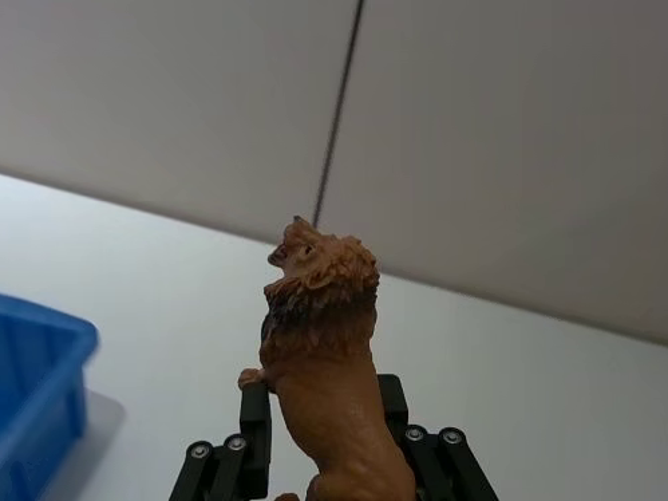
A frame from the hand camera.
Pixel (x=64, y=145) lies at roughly fifty centimetres from the camera.
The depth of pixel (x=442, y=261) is forty-nine centimetres.
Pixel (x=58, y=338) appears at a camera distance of twenty-eight centimetres.
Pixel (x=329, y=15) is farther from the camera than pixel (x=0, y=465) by nineteen centimetres.
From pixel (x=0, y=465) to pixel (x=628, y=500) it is thirty-six centimetres.
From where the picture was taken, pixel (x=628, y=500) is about thirty-five centimetres away.
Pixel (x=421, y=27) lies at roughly forty centimetres from the camera.
